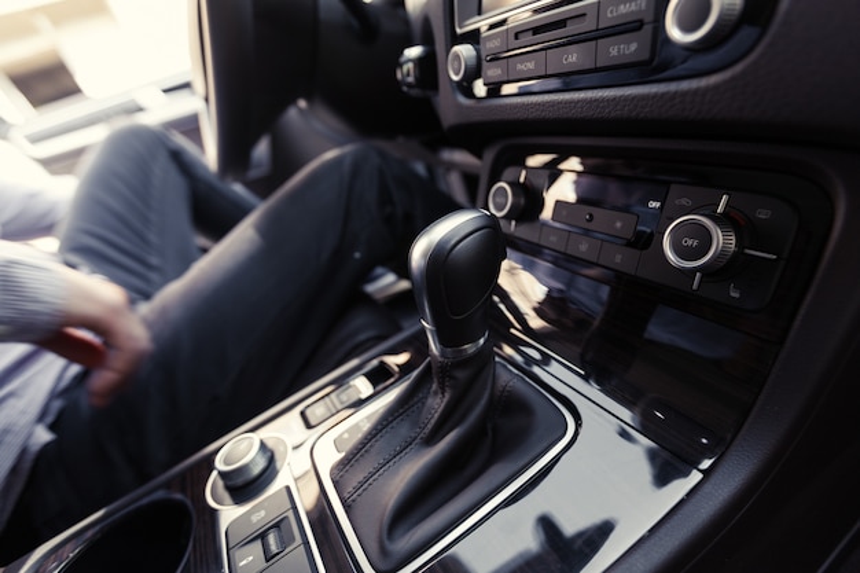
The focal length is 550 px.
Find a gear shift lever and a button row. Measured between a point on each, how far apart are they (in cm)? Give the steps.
Gear shift lever: pixel (456, 279), depth ≈ 34.1 cm
Button row: pixel (573, 58), depth ≈ 36.2 cm
Offset across the image ≈ 16.5 cm
Depth offset = 36.2 - 34.1 = 2.1 cm
Straight-line distance = √(offset across the image² + depth offset²) = √(16.5² + 2.1²) = 16.6 cm
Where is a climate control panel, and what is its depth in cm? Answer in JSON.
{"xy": [649, 226], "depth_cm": 36.8}
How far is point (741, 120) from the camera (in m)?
0.30
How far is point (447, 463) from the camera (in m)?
0.37
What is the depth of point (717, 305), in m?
0.34
